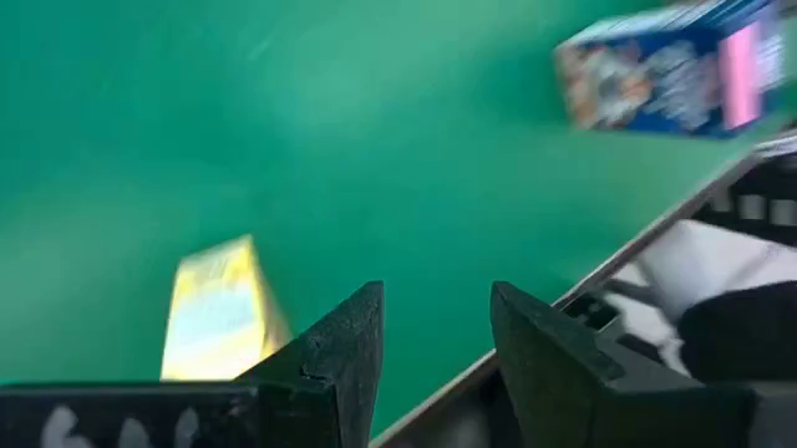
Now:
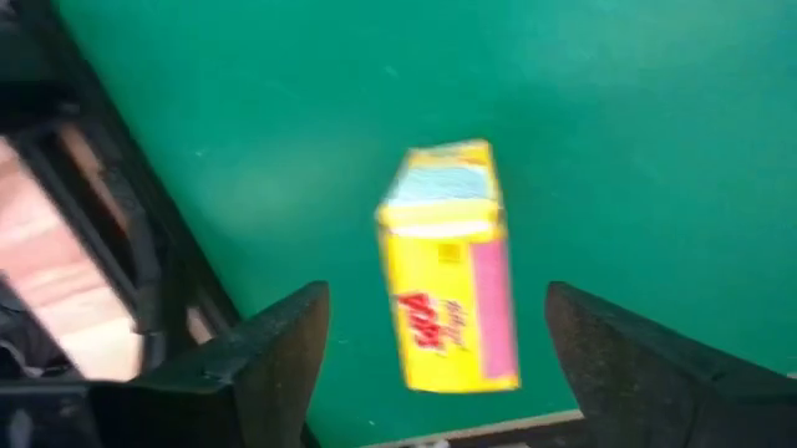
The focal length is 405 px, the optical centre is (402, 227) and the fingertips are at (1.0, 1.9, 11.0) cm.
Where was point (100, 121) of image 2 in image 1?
out of view
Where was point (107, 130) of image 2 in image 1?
out of view
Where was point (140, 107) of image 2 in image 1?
out of view
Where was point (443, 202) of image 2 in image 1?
[219, 336]
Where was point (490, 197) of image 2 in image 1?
[258, 316]
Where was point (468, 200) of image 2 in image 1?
[240, 330]
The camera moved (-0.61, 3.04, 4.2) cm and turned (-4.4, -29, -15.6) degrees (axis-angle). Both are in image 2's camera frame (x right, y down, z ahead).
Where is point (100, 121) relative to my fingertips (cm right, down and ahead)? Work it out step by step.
Same point in image 1: out of view, so can't triangulate
Estimated depth ≈ 24.2 cm
Right of the camera ≈ -18.3 cm
Down from the camera ≈ -6.5 cm
From the fingertips = (right, down, depth) - fingertips = (-18.3, -6.5, 24.2) - (1.0, 1.9, 11.0) = (-19.3, -8.4, 13.2) cm
Between the fingers? no
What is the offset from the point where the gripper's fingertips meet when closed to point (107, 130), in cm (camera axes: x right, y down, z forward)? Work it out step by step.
Same point in image 1: out of view, so can't triangulate
Estimated depth ≈ 24.4 cm
Right of the camera ≈ -18.0 cm
Down from the camera ≈ -6.0 cm
From the fingertips = (right, down, depth) - fingertips = (-18.0, -6.0, 24.4) - (1.0, 1.9, 11.0) = (-19.0, -7.9, 13.4) cm
Between the fingers? no
